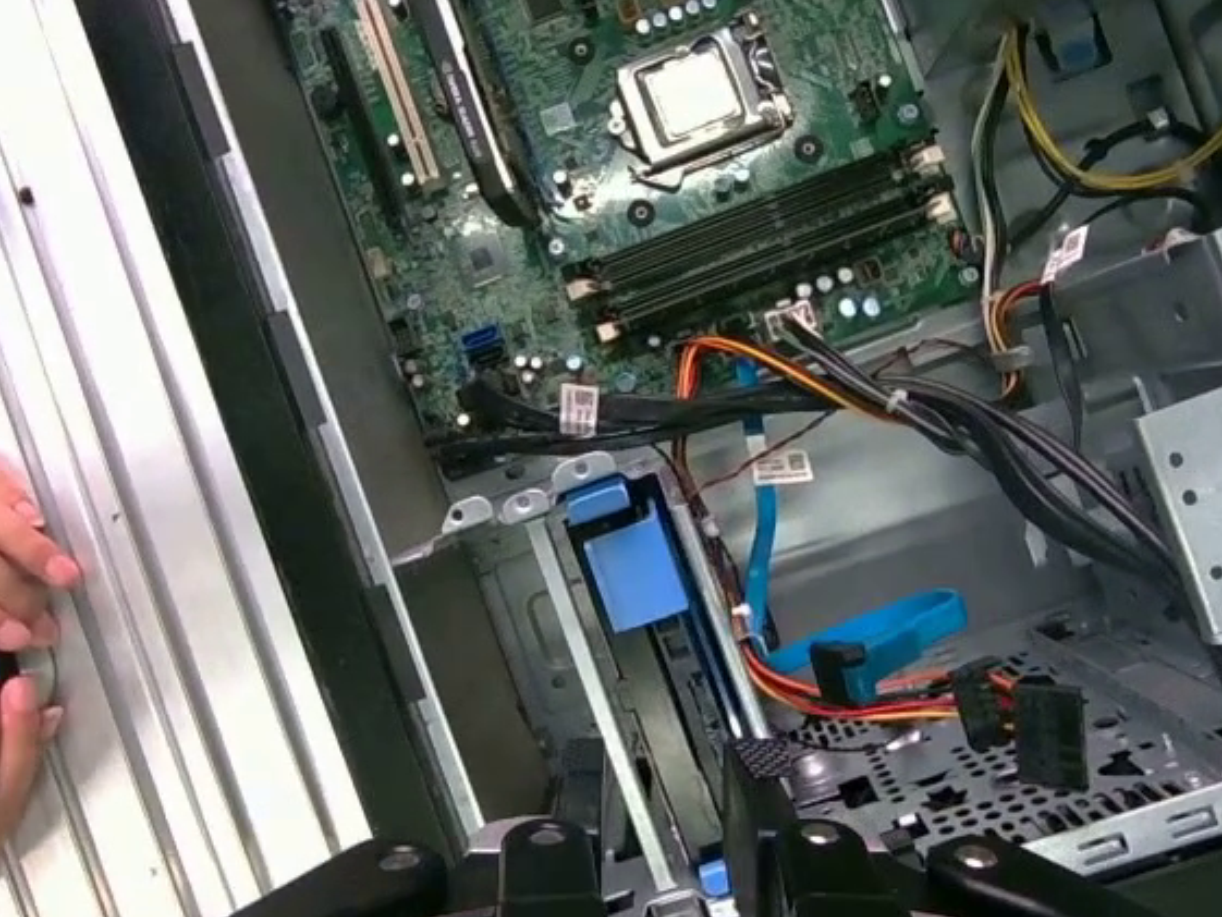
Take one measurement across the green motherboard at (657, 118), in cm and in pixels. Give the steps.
Real size ≈ 24.6 cm
Endpoints: (349, 211), (898, 46)
Size in the image = √((898 − 349)² + (211 − 46)²) = 573 px
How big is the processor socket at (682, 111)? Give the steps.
Real size ≈ 7.1 cm
Endpoints: (621, 138), (776, 70)
Size in the image = √((776 − 621)² + (138 − 70)²) = 169 px
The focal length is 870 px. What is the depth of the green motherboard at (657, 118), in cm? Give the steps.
Depth = focal length × real size ÷ size in the image = 870 × 24.6 ÷ 573 = 37.4 cm
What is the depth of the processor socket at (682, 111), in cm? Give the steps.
Depth = focal length × real size ÷ size in the image = 870 × 7.1 ÷ 169 = 36.6 cm
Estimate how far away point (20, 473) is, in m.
0.41
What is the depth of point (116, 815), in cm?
41.3
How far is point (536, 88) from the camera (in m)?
0.37
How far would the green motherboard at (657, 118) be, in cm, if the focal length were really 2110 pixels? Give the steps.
Depth = focal length × real size ÷ size in the image = 2110 × 24.6 ÷ 573 = 90.6 cm
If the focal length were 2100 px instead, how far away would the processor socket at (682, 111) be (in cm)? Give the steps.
Depth = focal length × real size ÷ size in the image = 2100 × 7.1 ÷ 169 = 88.2 cm
